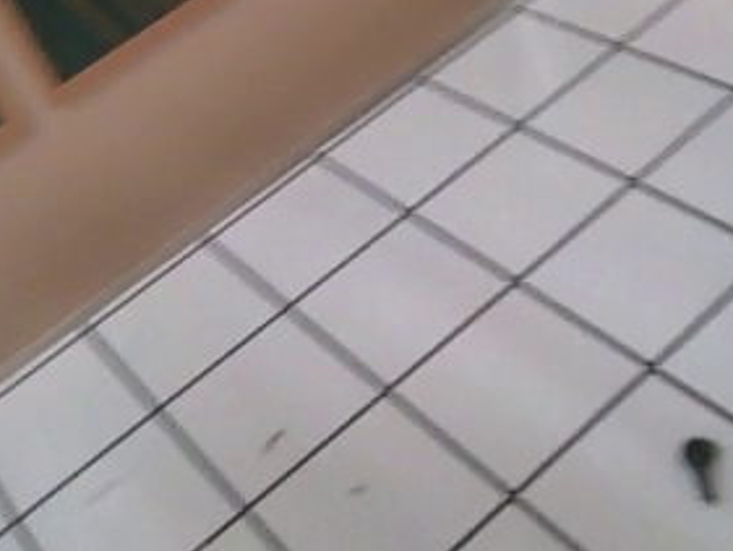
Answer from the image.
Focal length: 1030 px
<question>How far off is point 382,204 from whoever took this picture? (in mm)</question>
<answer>approx. 678 mm</answer>
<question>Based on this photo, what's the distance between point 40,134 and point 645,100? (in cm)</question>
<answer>approx. 40.1 cm</answer>
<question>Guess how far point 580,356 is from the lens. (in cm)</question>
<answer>approx. 55.0 cm</answer>
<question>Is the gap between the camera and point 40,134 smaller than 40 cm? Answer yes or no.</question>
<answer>no</answer>
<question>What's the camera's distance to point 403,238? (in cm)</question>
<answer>approx. 65.0 cm</answer>
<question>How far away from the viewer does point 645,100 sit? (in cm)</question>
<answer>approx. 67.4 cm</answer>
